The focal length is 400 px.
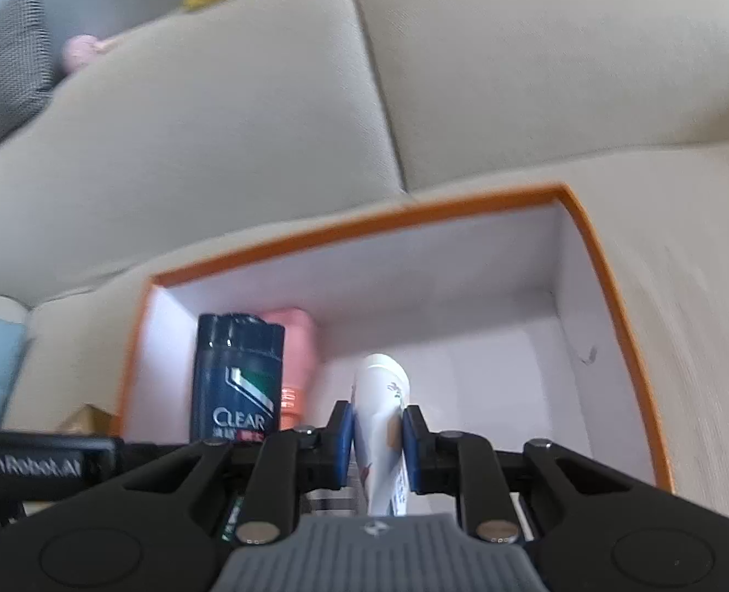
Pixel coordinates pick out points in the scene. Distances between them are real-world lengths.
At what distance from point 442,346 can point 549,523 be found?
0.799 ft

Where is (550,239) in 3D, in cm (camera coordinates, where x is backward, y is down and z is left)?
(-25.3, -3.9, -12.5)

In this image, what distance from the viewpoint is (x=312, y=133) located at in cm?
42.8

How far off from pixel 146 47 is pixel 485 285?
1.529ft

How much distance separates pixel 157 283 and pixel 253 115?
244 millimetres

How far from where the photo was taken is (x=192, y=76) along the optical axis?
38.8 centimetres

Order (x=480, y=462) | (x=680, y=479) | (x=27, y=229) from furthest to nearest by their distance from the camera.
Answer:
(x=27, y=229) > (x=680, y=479) > (x=480, y=462)

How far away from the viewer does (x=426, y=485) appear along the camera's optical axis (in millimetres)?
85

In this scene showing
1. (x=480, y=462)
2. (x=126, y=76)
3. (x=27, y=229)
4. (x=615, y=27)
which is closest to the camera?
(x=480, y=462)

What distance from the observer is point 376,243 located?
0.255 m

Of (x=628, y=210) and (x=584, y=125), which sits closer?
(x=628, y=210)

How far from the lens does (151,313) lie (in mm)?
264

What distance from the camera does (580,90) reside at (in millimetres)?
369

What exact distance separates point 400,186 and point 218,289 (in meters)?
0.269

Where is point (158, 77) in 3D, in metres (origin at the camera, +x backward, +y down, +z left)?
(-0.386, -0.262, 0.244)

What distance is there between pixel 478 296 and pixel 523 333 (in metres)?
0.048

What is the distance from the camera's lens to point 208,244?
0.485 m

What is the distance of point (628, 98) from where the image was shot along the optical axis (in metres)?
0.362

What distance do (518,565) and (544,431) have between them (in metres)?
0.229

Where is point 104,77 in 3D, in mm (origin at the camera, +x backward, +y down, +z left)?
(-382, -281, 330)

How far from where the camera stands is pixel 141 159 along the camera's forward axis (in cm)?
44.0

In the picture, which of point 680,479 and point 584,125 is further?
point 584,125
